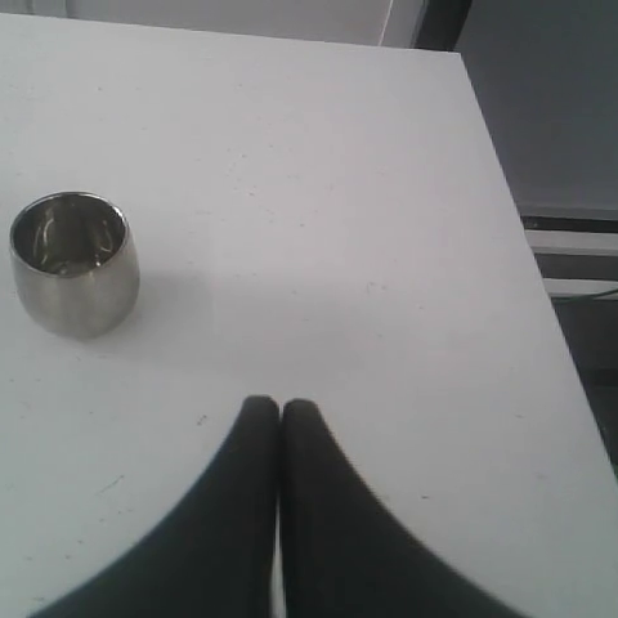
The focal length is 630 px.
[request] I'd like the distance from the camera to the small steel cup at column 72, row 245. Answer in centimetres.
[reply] approximately 41.8 cm
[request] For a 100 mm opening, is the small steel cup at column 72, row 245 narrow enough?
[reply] yes
